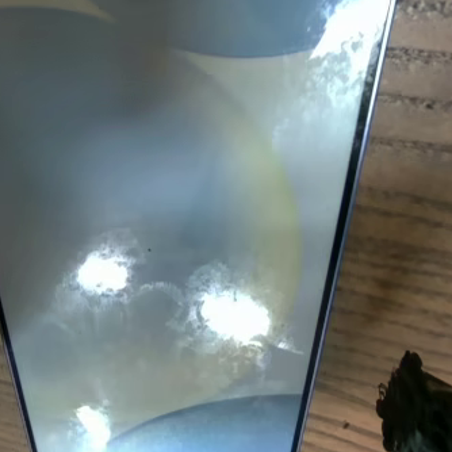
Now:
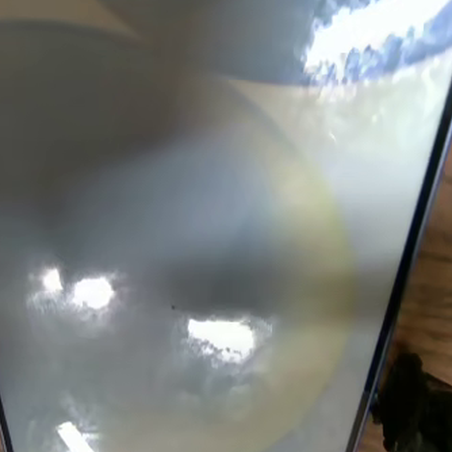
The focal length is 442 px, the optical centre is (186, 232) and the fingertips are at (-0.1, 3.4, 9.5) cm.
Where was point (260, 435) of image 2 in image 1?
[229, 368]
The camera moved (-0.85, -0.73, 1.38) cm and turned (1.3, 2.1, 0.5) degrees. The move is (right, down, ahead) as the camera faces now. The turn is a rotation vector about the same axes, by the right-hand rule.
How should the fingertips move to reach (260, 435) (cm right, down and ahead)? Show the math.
In image 1: (229, 368)
Lens distortion: small
Corrected for the turn = (229, 368) rotated by (-1.3, -2.1, -0.5) degrees = (214, 378)
Disparity in y = 378 - 435 = -57 px
Pixels from centre = 378 - 232 = 146 px
Depth = (focal length * move down - pixels from centre * move ahead) / disparity = (442 * (-0.73) - 146 * 1.38) / (-57) = (-322.66 - 201.48) / (-57) = -524.14 / (-57) = 9.2 cm
Right of the camera = (x - centre x) * depth / focal length = (260 - 186) * 9.2 / 442 = 1.5 cm
Down from the camera = (y - centre y) * depth / focal length = (435 - 232) * 9.2 / 442 = 4.2 cm
From the fingertips = (right, down, depth) - fingertips = (1.5, 4.2, 9.2) - (-0.1, 3.4, 9.5) = (1.6, 0.8, -0.3) cm
Between the fingers? yes
